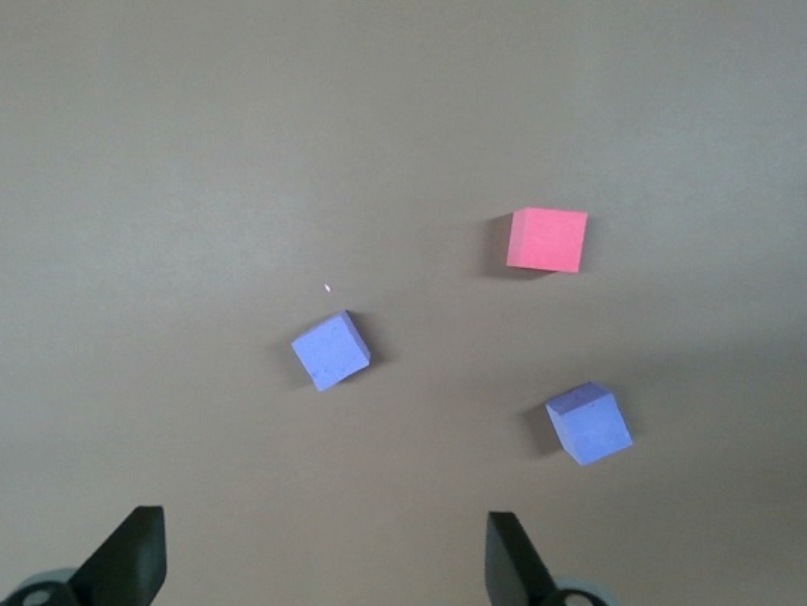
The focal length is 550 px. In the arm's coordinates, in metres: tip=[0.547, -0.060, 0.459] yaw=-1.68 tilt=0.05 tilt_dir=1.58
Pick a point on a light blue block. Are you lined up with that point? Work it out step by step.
Light blue block: at (333, 351)
Where the gripper would land: (371, 355)
Offset right in the image ≈ -0.040 m
Offset up in the image ≈ 0.005 m
Image right, in the arm's axes = (cos(yaw), sin(yaw)) = (cos(-1.68), sin(-1.68)) = (-0.109, -0.994)
Image up, in the arm's axes = (-sin(yaw), cos(yaw)) = (0.994, -0.109)
Move = offset right · image right + offset up · image up = -0.040 · (-0.109, -0.994) + 0.005 · (0.994, -0.109) = (0.009, 0.039) m
Target = tip + move = (0.547, -0.060) + (0.009, 0.039) = (0.556, -0.021) m
Length of the move = √(0.009² + 0.039²) = 0.040 m
Lined up (within 0.02 m)? 0.040 ≥ 0.02, so no
